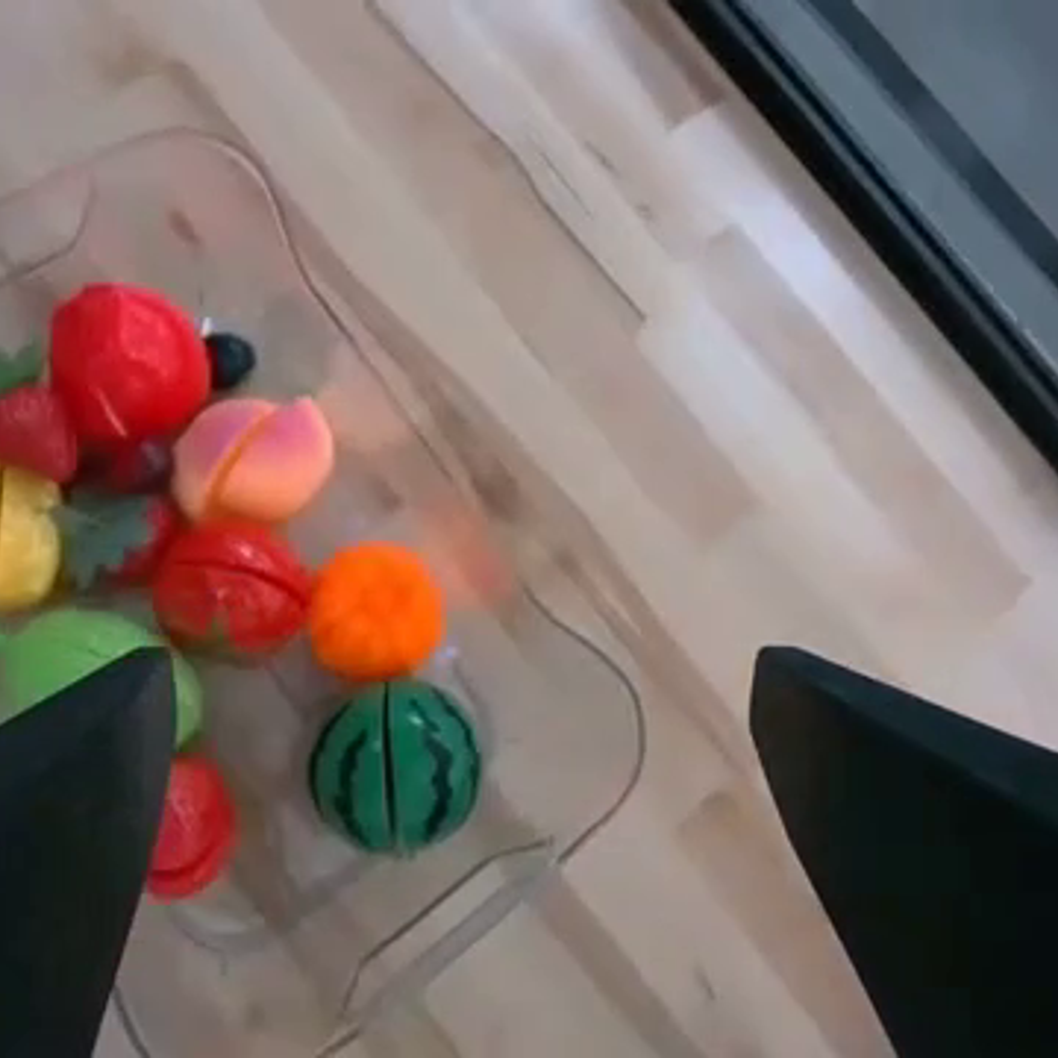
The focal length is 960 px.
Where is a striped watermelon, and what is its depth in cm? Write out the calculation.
Pixel: (395, 765)
Edge pixels: (340, 829), (460, 709)
Size in pixels = sqrt((460 - 340)**2 + (829 - 709)**2) = 170 px
Physical size ~ 5.7 cm
Depth = focal length * physical size / size in pixels = 960 * 5.7 / 170 = 32.2 cm
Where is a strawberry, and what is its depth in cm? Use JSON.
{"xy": [16, 427], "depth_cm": 32.4}
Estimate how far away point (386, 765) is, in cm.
31.5
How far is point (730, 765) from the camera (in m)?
0.400
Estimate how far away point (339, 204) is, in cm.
42.5
